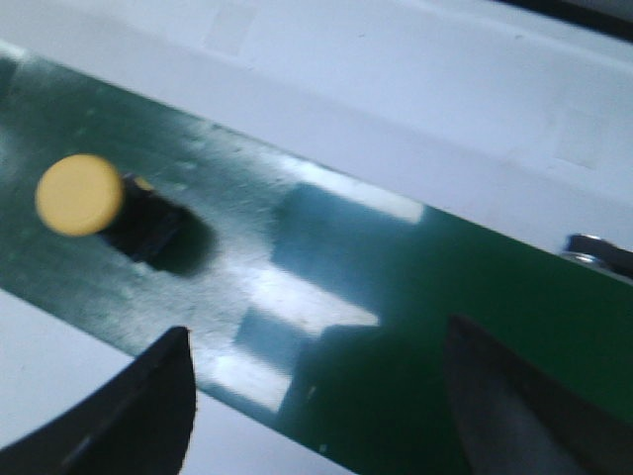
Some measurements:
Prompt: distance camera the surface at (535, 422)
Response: I'd estimate 72 millimetres.

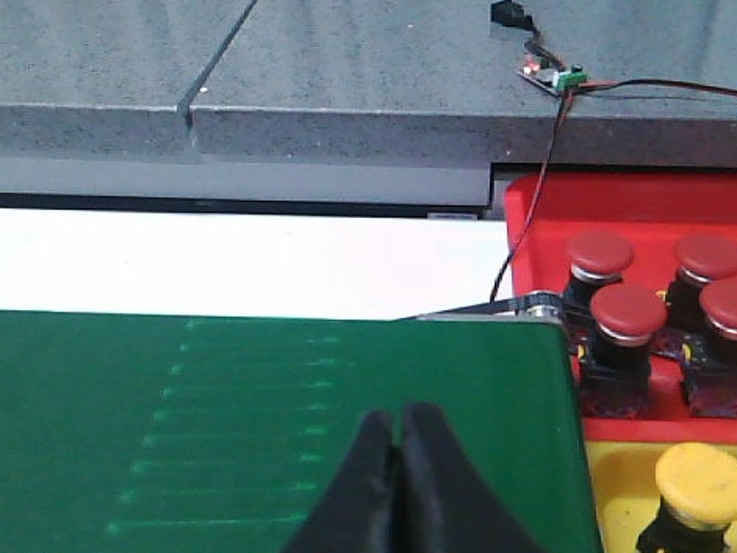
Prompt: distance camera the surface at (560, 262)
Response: I'd estimate 545 millimetres.

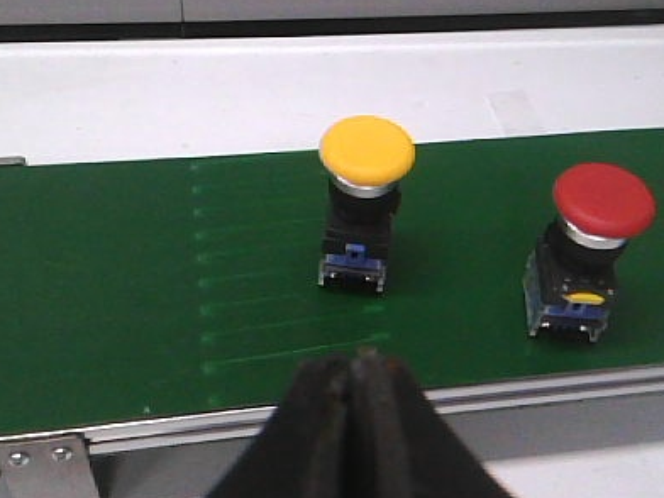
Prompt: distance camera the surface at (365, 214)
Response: I'd estimate 335 millimetres.

